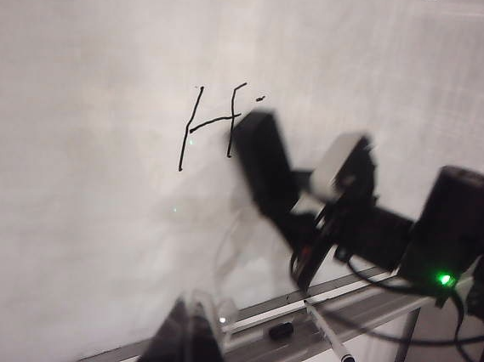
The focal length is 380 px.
The forward distance from the fingertips along the approach axis to the whiteboard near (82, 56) is ten inches.
In this image, the depth of the thin black marker stroke near (189, 123) is roughly fifteen inches.
To point right at the whiteboard, I need to shift four inches left and zero inches up.
